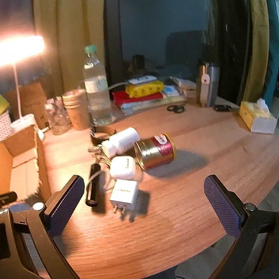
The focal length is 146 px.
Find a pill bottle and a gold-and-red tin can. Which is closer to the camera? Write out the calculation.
Pill bottle: pixel (121, 141), depth: about 28.9 cm
Gold-and-red tin can: pixel (155, 152), depth: about 23.2 cm
Comparison: 23.2 < 28.9
Closer to the camera: gold-and-red tin can
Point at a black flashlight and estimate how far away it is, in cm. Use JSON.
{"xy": [92, 184], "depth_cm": 21.7}
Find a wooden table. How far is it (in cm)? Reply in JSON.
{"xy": [229, 158], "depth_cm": 26.5}
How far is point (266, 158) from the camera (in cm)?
24.0
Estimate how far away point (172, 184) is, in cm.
23.0
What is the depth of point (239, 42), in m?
0.728
